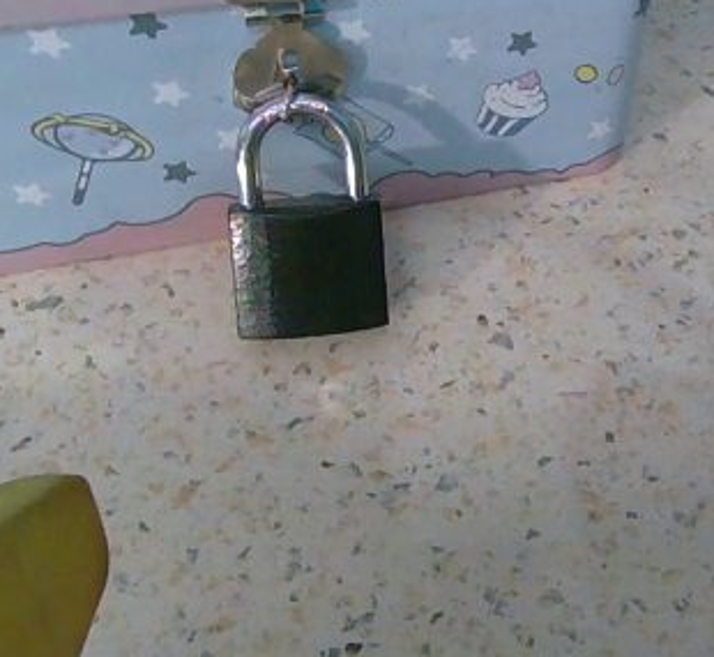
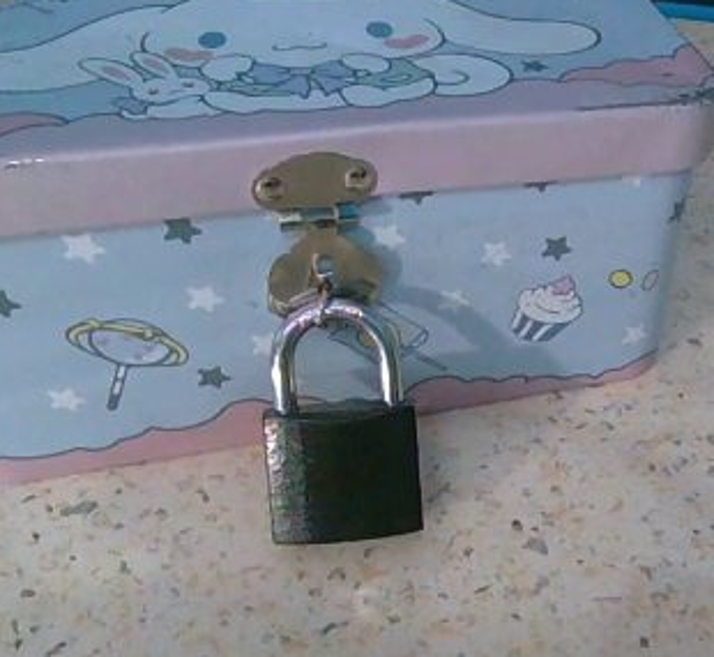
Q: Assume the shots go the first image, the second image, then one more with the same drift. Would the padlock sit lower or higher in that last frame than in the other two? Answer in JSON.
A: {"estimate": "lower"}
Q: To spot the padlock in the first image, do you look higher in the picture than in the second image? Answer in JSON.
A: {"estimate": "yes"}
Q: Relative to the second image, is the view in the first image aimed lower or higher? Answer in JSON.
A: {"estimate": "lower"}
